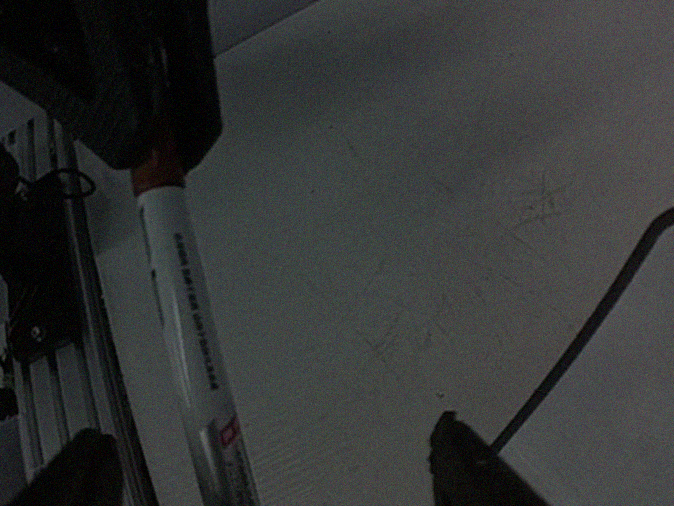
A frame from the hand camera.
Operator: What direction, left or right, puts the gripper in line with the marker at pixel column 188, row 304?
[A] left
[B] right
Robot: A
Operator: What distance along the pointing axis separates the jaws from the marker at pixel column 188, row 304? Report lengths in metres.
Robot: 0.017 m
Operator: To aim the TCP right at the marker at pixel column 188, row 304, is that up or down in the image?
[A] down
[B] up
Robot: B
